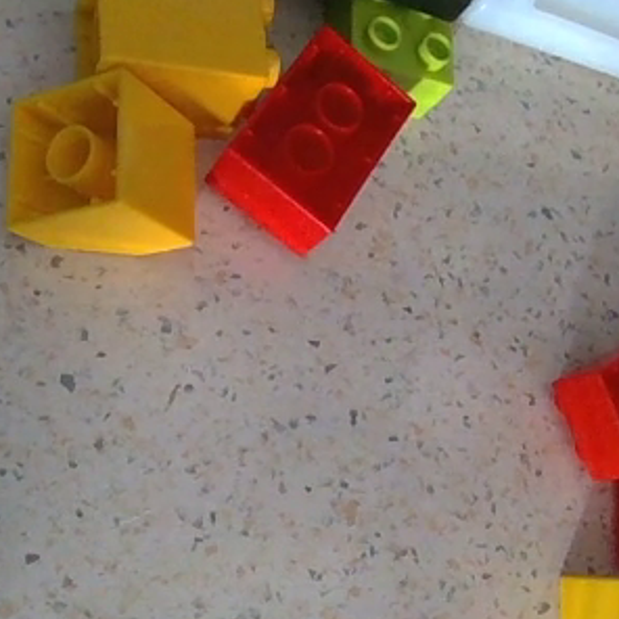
### Width of the red brick at x=310, y=141 please.
[A] 0.019 m
[B] 0.032 m
[C] 0.054 m
[D] 0.011 m
[B] 0.032 m

### wondering how long the red brick at x=310, y=141 is
[A] 0.086 m
[B] 0.052 m
[C] 0.142 m
[B] 0.052 m

### What's the depth of the small lime brick at x=398, y=38 in this frame?
[A] 0.967 m
[B] 0.455 m
[C] 0.101 m
[D] 0.214 m
[D] 0.214 m

### What depth does the camera see the red brick at x=310, y=141 at?
[A] 0.130 m
[B] 0.200 m
[C] 0.056 m
[D] 0.085 m
[B] 0.200 m

